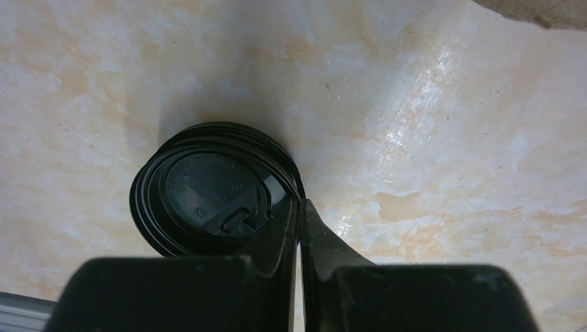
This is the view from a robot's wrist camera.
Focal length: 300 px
From this vantage point, how far off is the point at (255, 242)?
(a) 9.0 cm
(b) 5.6 cm
-> (a)
camera-to-point at (554, 308) minus camera-to-point at (394, 95)?
(a) 53.4 cm
(b) 11.1 cm
(c) 117.0 cm
(d) 24.3 cm
-> (b)
How far does the point at (157, 301) lie from the point of view of this shot?
(a) 0.8 cm
(b) 3.1 cm
(c) 1.5 cm
(d) 6.0 cm
-> (b)
Give me the depth of the point at (356, 128).
(a) 78.3 cm
(b) 36.6 cm
(c) 17.1 cm
-> (c)
i need the depth for the point at (214, 24)
(a) 22.2 cm
(b) 14.2 cm
-> (b)
Please tell me the depth of the point at (339, 101) as seen from the camera.
(a) 24.7 cm
(b) 16.2 cm
(c) 10.7 cm
-> (b)
